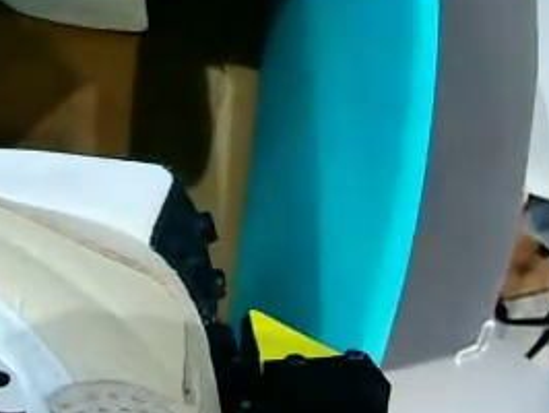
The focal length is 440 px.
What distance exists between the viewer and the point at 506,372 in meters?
1.003

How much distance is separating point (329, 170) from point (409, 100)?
4.8cm

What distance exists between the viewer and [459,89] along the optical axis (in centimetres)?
28.1

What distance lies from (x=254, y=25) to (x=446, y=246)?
210mm

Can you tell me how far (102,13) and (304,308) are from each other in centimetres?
15.7

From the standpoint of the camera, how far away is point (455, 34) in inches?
10.61

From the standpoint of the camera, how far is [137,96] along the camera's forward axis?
209 mm

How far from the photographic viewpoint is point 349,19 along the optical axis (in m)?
0.135

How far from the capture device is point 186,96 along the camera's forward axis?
0.217 meters

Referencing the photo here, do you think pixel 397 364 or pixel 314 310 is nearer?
pixel 314 310

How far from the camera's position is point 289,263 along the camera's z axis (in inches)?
7.14

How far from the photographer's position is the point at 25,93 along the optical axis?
0.190 metres

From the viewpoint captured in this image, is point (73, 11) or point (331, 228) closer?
point (331, 228)

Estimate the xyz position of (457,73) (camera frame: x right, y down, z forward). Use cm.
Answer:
(13.0, -8.8, 27.7)

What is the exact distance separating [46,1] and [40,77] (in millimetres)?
43

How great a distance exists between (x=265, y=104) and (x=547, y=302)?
6.243ft

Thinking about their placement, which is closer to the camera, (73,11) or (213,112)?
(73,11)

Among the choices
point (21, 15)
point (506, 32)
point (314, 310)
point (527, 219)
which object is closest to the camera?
point (314, 310)

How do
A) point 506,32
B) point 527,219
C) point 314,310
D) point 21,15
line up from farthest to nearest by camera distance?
1. point 527,219
2. point 506,32
3. point 21,15
4. point 314,310

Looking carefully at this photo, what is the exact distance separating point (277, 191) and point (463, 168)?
0.171 metres

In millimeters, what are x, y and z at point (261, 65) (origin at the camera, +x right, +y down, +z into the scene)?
(-6, -75, 226)

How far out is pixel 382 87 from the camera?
4.66 inches

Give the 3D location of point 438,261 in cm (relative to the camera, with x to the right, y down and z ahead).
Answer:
(12.3, 4.3, 31.1)
